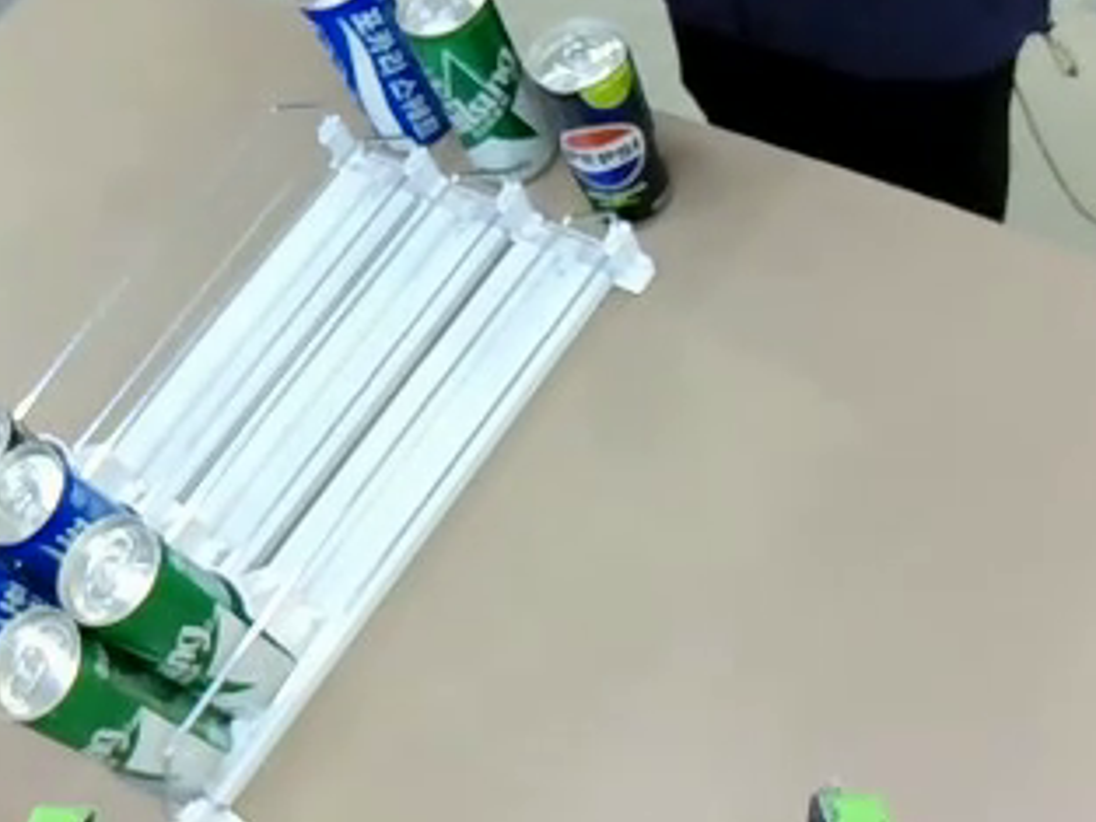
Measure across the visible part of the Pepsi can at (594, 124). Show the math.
Real span ≈ 4.7 cm
Endpoints: (560, 138), (645, 105)
Span in the image = √((645 - 560)² + (138 - 105)²) = 91 px
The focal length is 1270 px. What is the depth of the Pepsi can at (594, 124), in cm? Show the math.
Distance from the camera = focal length · real span / span in the image = 1270 · 4.7 / 91 = 65.6 cm
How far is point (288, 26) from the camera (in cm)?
89.9
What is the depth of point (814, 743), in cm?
52.8
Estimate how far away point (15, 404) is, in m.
0.801
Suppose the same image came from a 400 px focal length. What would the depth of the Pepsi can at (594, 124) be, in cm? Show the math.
Distance from the camera = focal length · real span / span in the image = 400 · 4.7 / 91 = 20.7 cm
